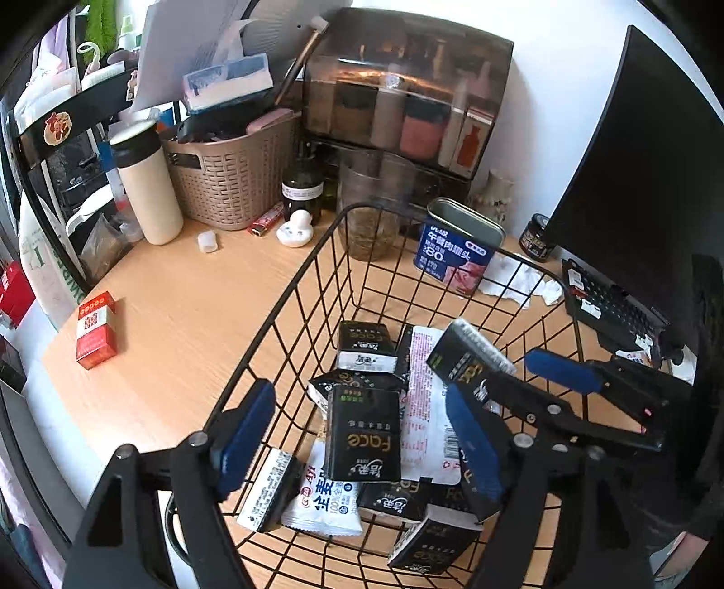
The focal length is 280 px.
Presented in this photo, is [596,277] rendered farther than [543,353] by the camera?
Yes

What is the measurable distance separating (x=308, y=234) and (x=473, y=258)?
0.201 meters

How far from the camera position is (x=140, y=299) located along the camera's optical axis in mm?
270

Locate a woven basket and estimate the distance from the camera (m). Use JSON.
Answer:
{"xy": [231, 172], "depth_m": 0.277}

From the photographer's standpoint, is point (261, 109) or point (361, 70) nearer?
point (361, 70)

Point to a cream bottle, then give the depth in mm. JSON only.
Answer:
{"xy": [145, 186], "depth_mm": 250}

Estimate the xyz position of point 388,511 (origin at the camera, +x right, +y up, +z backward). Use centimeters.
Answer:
(2.0, -13.2, -14.6)

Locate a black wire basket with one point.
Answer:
[317, 272]

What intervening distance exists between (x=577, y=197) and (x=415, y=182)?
0.663 ft

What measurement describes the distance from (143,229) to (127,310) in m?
0.122

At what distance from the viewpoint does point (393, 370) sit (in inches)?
8.68

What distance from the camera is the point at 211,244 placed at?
32.4 cm

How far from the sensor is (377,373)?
217mm

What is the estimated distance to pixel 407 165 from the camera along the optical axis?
0.292 metres

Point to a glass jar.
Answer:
(369, 233)

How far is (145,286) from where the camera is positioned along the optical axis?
282 mm

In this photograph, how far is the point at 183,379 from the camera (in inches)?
8.89

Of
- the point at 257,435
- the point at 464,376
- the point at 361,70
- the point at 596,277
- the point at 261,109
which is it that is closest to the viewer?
the point at 257,435

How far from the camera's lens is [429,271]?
1.114 feet

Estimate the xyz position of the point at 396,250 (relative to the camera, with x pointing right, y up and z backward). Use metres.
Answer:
(0.051, 0.078, -0.366)

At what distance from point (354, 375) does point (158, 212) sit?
333 mm

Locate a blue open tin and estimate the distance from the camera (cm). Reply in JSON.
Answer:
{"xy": [457, 254], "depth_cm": 29.5}

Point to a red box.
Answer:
(95, 329)
